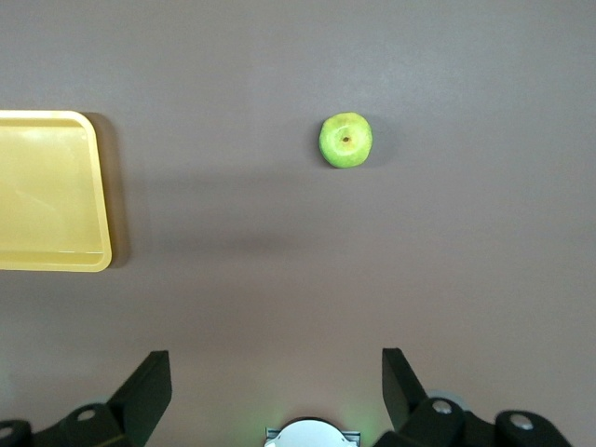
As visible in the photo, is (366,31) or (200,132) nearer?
(366,31)

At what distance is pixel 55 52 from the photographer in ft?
1.795

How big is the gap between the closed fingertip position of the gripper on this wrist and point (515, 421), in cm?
9.7

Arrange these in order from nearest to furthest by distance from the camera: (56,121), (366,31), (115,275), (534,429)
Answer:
(534,429), (366,31), (56,121), (115,275)

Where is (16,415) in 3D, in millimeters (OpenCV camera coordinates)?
(-591, 397, 746)

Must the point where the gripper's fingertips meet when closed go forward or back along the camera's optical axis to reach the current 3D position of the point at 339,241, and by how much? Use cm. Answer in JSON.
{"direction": "forward", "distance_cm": 43.8}

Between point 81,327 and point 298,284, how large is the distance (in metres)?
0.426

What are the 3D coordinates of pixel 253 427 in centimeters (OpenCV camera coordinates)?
(-9.3, 40.7, 71.8)

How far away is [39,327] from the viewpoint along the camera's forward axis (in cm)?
68.4

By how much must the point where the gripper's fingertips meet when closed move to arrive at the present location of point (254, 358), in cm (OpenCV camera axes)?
(-7.4, 18.9, 50.9)

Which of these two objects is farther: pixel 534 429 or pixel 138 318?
pixel 138 318

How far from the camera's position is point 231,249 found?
0.617 meters

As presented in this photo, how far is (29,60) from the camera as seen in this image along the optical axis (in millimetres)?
553

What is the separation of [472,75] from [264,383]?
2.076 ft

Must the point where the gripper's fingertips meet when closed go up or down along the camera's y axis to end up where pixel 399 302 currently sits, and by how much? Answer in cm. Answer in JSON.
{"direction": "down", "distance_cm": 7.4}

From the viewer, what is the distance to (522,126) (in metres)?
0.535

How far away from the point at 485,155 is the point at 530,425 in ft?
1.750

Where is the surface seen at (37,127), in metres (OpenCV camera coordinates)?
(-0.421, -0.157, 0.572)

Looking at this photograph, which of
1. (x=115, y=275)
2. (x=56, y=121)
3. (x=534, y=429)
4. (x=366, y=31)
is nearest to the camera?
(x=534, y=429)

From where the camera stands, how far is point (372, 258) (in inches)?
23.85

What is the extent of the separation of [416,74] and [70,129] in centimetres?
54.5

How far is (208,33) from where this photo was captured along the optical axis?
52.7 centimetres

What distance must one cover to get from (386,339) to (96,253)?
534 mm

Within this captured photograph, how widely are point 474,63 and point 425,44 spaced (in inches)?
3.04

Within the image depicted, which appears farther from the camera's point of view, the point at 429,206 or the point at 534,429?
the point at 429,206

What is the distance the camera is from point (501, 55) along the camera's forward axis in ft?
1.678

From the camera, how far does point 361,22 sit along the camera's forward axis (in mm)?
511
